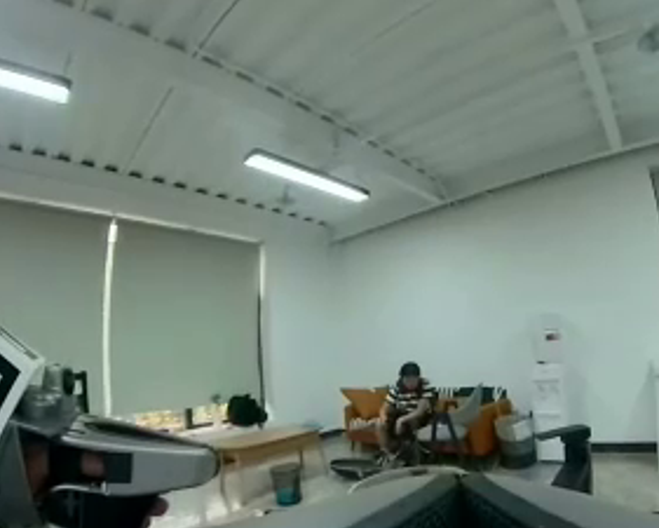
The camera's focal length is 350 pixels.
Of the pair point 179,113 and point 193,224, the one farther out is point 193,224.
The real-world distance between point 179,113 and point 582,55 is approximately 2.66 m.
Point 620,306 has a depth from the camera of 2.14 m.
Point 460,364 sits deeper in the scene than point 442,48, by 1.36 m.
